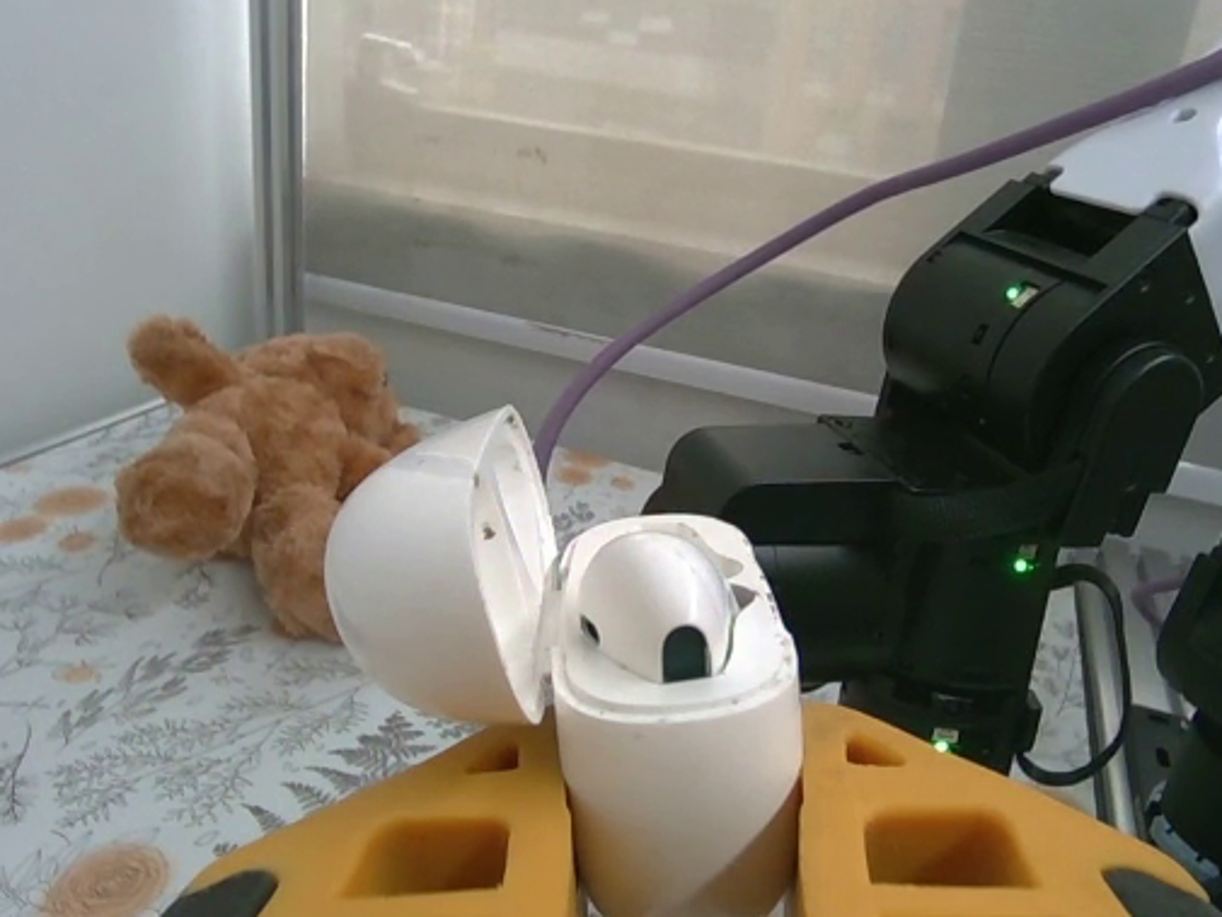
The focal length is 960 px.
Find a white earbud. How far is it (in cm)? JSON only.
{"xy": [654, 601], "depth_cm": 7.4}
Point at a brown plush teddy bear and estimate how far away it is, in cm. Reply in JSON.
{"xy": [286, 422], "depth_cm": 58.9}
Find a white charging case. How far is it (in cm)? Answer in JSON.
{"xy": [448, 572], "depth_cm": 7.2}
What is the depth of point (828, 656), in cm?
25.4
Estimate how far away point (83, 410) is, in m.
0.765
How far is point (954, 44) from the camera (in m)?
0.714
